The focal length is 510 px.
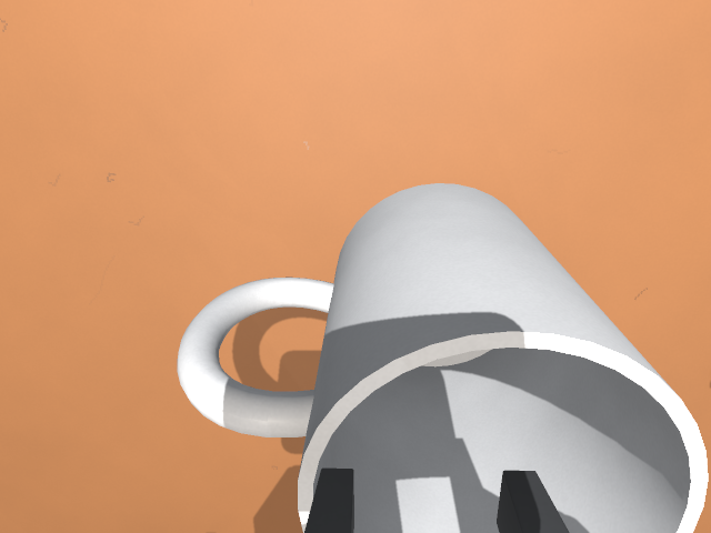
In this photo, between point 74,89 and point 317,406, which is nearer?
point 317,406

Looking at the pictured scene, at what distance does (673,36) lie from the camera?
0.158 m

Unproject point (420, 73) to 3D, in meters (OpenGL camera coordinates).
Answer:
(0.021, 0.062, -0.165)

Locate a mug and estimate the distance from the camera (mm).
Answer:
(468, 405), 177 mm

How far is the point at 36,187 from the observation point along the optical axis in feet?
0.603

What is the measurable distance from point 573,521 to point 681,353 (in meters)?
0.112

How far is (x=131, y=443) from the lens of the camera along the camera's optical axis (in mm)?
228

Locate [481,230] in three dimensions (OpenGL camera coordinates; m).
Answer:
(0.032, 0.009, -0.130)

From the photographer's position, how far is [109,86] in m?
0.170

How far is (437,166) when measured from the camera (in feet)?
0.577

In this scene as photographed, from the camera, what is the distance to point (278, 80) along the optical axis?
0.548ft

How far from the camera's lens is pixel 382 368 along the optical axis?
3.37 inches

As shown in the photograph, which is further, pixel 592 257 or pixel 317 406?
pixel 592 257

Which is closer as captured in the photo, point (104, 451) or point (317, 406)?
point (317, 406)

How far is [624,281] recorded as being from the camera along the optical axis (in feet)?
0.623

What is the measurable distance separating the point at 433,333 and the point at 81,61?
0.501 ft

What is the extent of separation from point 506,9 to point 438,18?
0.021m

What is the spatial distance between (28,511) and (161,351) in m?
0.120
